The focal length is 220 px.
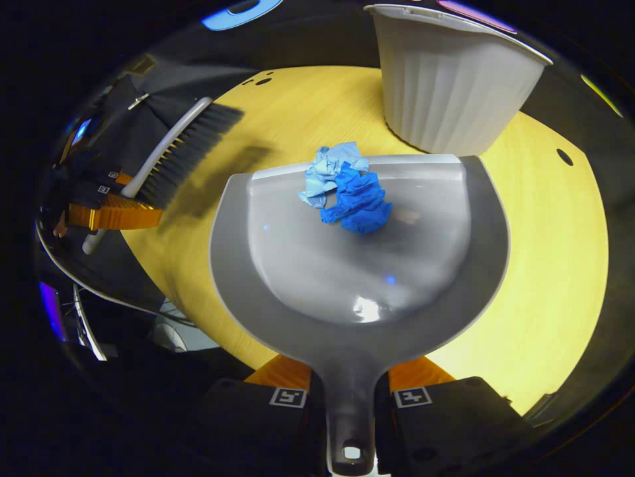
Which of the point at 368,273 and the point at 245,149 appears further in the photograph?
the point at 245,149

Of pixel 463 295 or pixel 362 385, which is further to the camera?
pixel 463 295

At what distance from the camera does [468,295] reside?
100mm

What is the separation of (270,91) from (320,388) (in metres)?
0.61

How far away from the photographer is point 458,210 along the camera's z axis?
13.3 cm

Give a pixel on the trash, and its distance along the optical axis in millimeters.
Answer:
[346,189], 158 millimeters

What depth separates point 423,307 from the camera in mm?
123

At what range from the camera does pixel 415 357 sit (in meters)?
0.09

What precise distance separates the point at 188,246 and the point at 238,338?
171 mm

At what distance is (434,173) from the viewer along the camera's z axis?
143mm

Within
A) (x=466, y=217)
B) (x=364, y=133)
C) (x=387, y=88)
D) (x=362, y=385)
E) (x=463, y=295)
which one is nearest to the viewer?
(x=362, y=385)

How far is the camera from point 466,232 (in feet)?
0.41

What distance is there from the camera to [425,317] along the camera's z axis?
114mm

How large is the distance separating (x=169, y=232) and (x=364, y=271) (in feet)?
1.14

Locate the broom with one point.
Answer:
(181, 154)

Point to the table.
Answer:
[551, 265]

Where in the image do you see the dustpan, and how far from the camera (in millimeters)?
(358, 278), 146 millimeters

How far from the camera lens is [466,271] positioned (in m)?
0.11

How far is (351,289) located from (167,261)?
319 millimetres

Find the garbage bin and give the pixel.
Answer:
(452, 92)

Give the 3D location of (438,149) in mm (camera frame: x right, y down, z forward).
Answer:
(145, -128, 209)

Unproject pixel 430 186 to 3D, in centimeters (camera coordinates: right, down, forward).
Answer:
(8.6, -4.7, 14.4)
